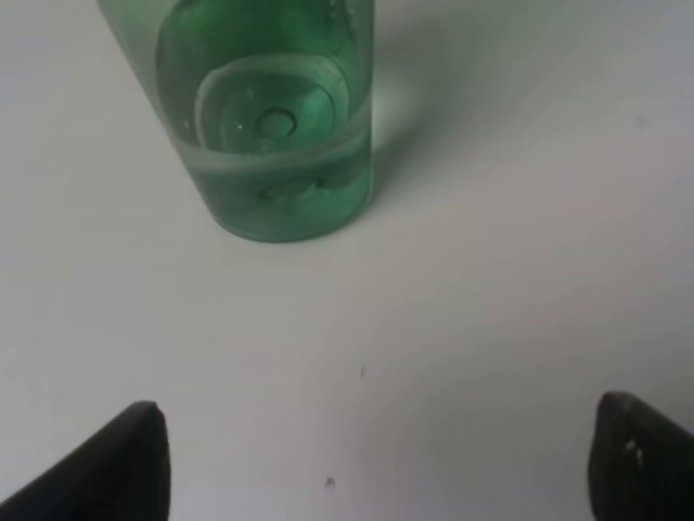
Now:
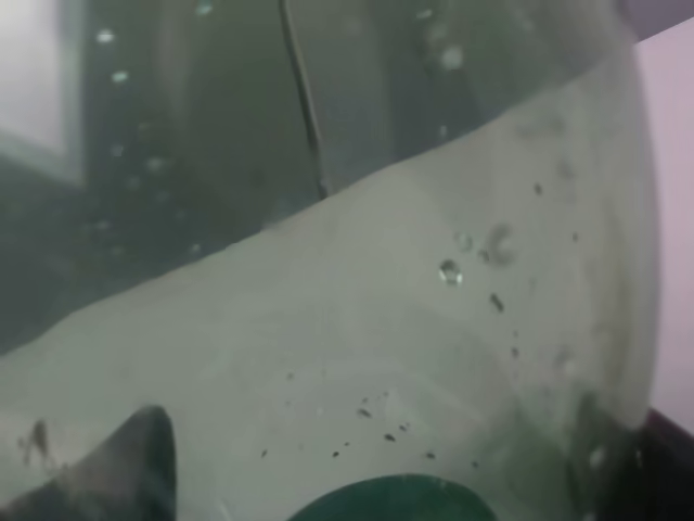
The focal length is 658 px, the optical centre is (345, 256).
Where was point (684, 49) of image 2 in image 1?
out of view
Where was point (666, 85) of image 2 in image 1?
out of view
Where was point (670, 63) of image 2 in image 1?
out of view
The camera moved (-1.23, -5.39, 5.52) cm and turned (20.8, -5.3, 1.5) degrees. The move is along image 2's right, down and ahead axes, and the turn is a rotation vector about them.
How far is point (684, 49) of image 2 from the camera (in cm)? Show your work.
Same point in image 1: out of view, so can't triangulate
Depth ≈ 34.7 cm
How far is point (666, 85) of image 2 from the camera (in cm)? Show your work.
Same point in image 1: out of view, so can't triangulate
Depth ≈ 32.9 cm
